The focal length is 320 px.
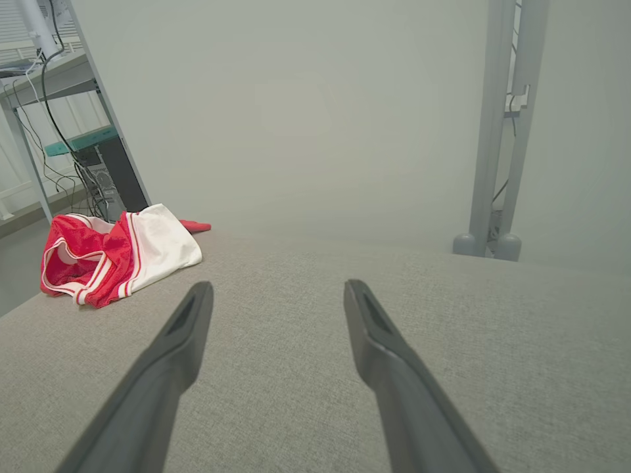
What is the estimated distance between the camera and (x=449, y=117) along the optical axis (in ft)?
1.942

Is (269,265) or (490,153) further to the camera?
(490,153)

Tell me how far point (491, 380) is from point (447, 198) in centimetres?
47.2

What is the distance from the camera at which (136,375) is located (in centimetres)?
6.6

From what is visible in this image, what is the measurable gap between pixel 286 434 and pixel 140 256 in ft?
1.113

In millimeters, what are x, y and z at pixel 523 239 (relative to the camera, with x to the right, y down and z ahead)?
(385, 5, 654)

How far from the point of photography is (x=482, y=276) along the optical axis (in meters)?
0.364

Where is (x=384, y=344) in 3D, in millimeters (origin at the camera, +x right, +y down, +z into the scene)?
(17, 27, 84)

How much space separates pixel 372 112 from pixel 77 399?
0.623 m

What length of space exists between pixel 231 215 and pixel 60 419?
2.350 ft

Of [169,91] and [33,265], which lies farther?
[33,265]

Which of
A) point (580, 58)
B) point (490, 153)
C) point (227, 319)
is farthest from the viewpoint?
point (490, 153)

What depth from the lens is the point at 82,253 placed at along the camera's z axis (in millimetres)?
444

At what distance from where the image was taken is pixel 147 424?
58mm

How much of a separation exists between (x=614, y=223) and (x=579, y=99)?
0.213 metres

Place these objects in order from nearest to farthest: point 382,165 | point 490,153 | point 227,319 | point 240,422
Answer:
point 240,422, point 227,319, point 490,153, point 382,165

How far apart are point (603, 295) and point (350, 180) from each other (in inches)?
18.67

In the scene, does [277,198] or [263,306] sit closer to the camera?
[263,306]

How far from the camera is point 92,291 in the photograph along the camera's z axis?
38.8 centimetres

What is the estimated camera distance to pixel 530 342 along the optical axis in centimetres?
27.2

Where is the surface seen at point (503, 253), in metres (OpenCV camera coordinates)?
(0.359, 0.032, 0.672)

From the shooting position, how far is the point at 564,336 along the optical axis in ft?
0.902

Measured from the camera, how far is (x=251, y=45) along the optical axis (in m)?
0.656
